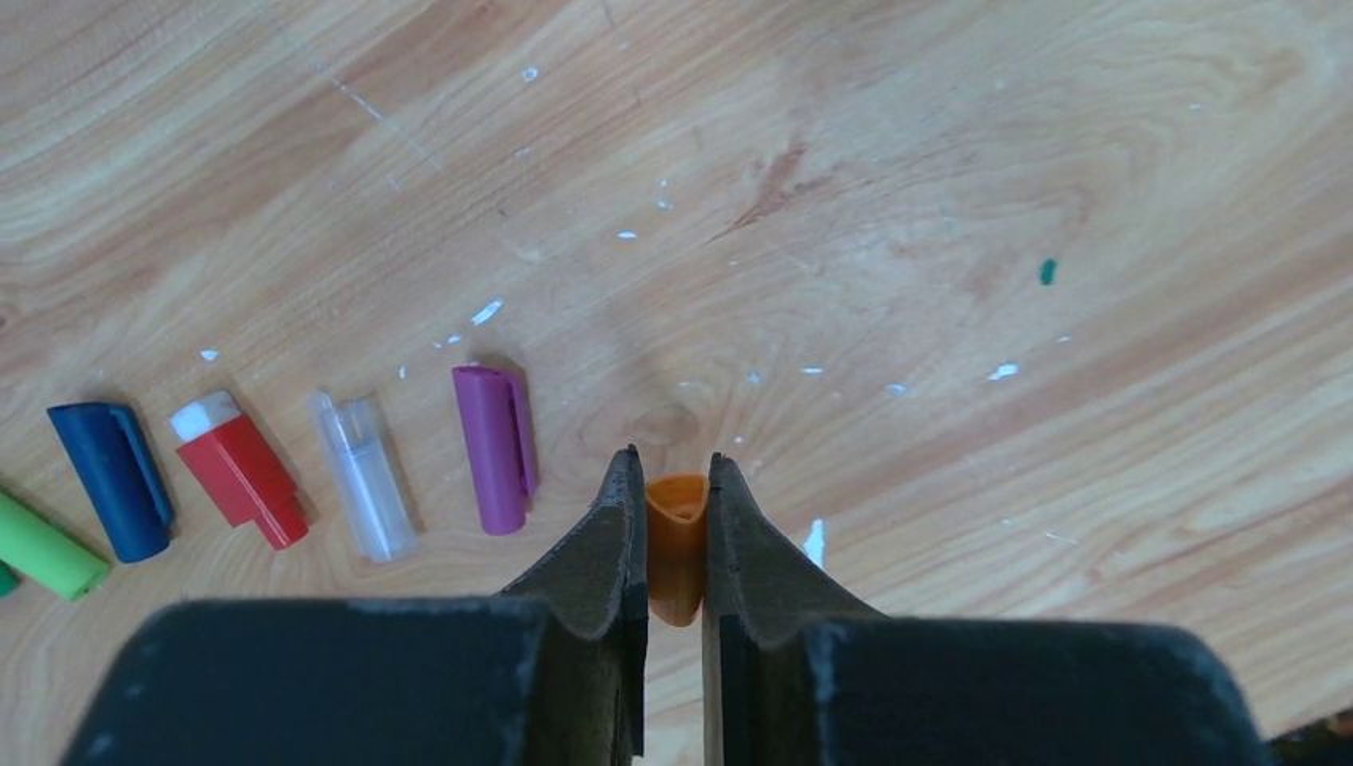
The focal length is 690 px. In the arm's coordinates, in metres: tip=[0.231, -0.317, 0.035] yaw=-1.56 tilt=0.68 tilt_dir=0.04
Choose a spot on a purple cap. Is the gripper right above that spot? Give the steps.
Purple cap: pixel (490, 398)
Where the gripper would land: (684, 439)
Offset right in the picture ~ -0.045 m
Offset up in the picture ~ 0.011 m
Picture right, in the arm's axes = (cos(yaw), sin(yaw)) = (cos(-1.56), sin(-1.56)) = (0.011, -1.000)
Picture up, in the arm's axes = (-sin(yaw), cos(yaw)) = (1.000, 0.011)
Move = offset right * picture right + offset up * picture up = -0.045 * (0.011, -1.000) + 0.011 * (1.000, 0.011) = (0.011, 0.045) m
Goal = tip + move = (0.231, -0.317) + (0.011, 0.045) = (0.242, -0.272) m
Length of the move = sqrt(0.011**2 + 0.045**2) = 0.046 m
Lined up (within 0.02 m)? 0.046 >= 0.02, so no
